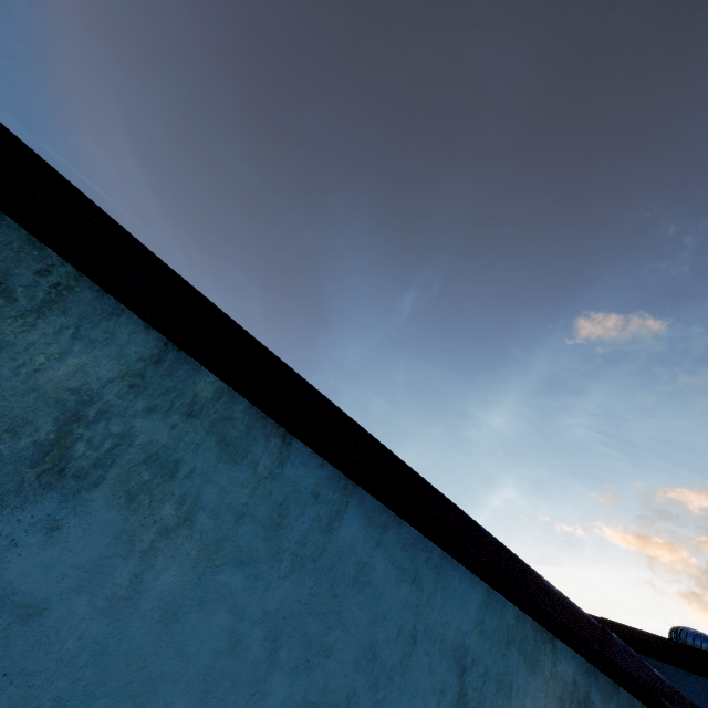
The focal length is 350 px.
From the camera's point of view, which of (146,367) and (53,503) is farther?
(146,367)

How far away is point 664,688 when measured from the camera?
9.72 ft

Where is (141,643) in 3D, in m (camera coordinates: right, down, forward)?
(-0.83, 1.13, 1.38)

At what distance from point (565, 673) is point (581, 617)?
379 mm

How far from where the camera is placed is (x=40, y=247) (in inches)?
60.7

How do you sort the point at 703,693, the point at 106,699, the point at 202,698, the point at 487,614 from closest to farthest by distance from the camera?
the point at 106,699
the point at 202,698
the point at 487,614
the point at 703,693

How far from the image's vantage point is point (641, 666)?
2869 millimetres

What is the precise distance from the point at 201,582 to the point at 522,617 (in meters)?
2.21

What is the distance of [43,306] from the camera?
58.8 inches

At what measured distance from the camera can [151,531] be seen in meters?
1.49

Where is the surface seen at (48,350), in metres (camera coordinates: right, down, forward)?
(-1.27, -0.02, 1.46)

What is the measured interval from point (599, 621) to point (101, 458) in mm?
6913

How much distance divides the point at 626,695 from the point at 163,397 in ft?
13.6

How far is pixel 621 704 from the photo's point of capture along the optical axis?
276 centimetres

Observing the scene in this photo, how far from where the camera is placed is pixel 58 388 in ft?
4.76

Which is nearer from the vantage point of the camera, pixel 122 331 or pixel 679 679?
pixel 122 331

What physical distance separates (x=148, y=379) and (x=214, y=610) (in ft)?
3.45

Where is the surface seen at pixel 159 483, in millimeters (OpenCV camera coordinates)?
(-849, 569, 1549)

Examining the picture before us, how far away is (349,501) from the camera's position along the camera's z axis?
6.55ft

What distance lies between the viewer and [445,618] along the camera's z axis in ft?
6.98

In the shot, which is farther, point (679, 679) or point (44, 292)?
point (679, 679)

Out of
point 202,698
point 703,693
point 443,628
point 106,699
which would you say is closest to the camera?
point 106,699

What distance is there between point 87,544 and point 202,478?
0.46 metres
